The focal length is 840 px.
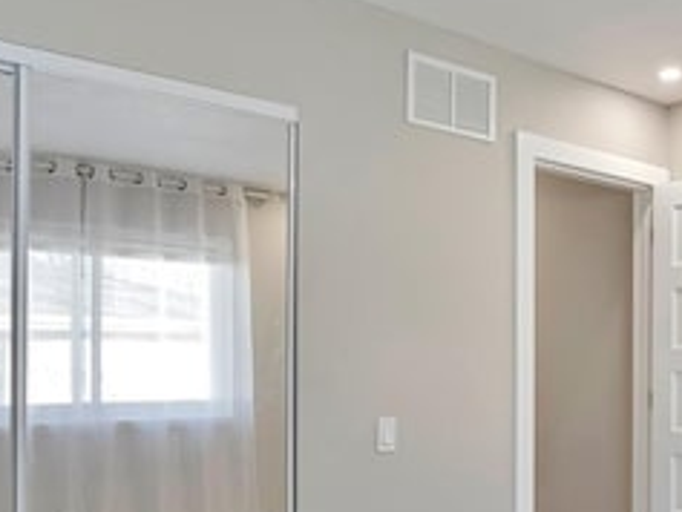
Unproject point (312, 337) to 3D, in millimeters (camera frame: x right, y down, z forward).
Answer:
(-85, 310, 3150)

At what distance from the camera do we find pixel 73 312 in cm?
285

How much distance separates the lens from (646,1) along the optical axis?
319 centimetres

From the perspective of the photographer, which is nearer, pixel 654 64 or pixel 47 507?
pixel 47 507

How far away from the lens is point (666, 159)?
14.1ft

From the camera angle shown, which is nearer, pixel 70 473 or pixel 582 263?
pixel 70 473

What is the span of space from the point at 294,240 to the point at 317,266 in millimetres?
125

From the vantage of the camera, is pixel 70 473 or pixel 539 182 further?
pixel 539 182

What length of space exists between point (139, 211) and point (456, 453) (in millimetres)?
1525

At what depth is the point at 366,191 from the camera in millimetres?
3337

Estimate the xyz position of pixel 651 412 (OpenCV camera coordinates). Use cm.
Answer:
(159, 80, 405)

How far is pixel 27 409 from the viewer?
107 inches

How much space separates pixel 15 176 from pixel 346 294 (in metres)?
1.13

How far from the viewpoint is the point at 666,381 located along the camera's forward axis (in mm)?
3954

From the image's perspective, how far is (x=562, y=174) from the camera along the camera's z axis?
3.98 m

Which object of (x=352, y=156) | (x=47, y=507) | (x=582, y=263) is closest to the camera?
(x=47, y=507)

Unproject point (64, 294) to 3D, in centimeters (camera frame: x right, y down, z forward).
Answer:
(-82, 14, 285)

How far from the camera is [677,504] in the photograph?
382 centimetres

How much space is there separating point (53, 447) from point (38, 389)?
0.19 meters

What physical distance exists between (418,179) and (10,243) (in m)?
1.48

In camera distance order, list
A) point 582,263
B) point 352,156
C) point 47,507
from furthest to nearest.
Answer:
1. point 582,263
2. point 352,156
3. point 47,507

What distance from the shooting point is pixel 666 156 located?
14.1 feet

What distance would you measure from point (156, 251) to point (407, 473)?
1241 mm
